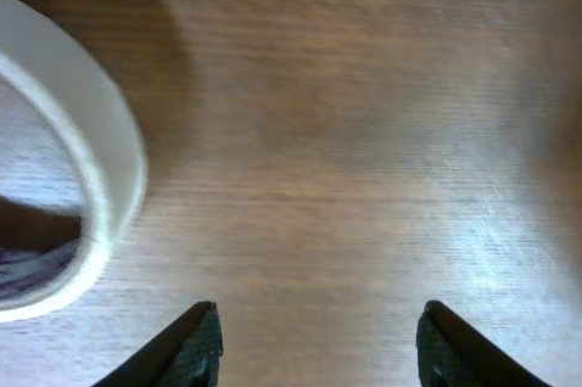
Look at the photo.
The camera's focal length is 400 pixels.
The planar move that aligns the end effector with the white tape roll at (12, 39) is 69 millimetres left and 62 millimetres up.
The white tape roll at (12, 39) lies ahead of the gripper tips, along the gripper axis, by 22 millimetres.
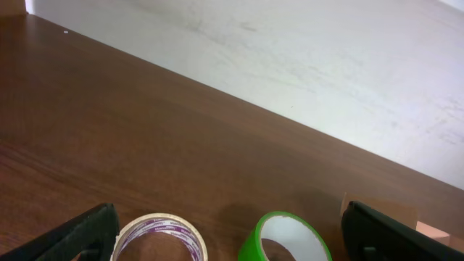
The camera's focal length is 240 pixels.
The planar move that aligns the end effector with the green tape roll at (280, 228) is 58 millimetres right and 159 millimetres down.
The white tape roll at (152, 223) lies ahead of the gripper tips, along the gripper axis, by 106 millimetres.
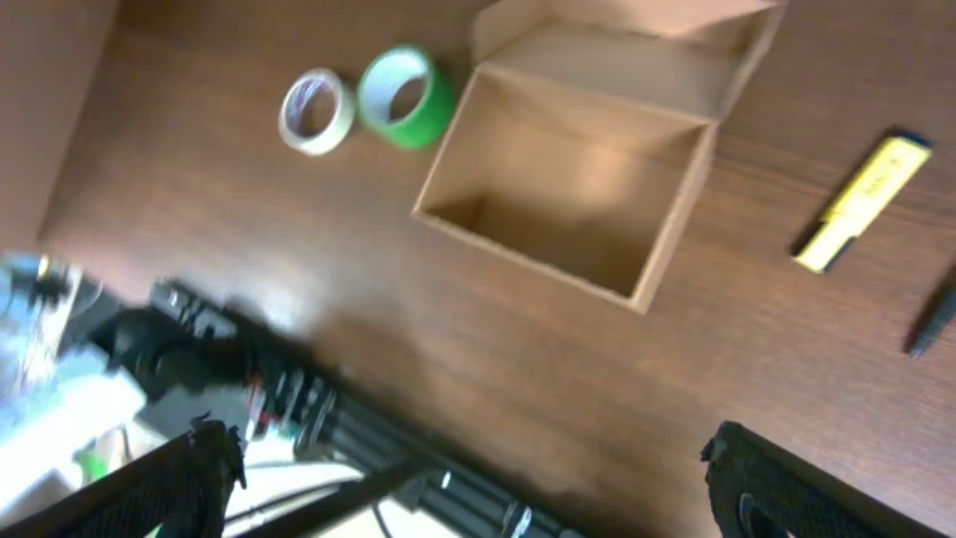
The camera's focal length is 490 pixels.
The box at (572, 165) lies ahead of the gripper tips, along the gripper axis, by 388 millimetres.
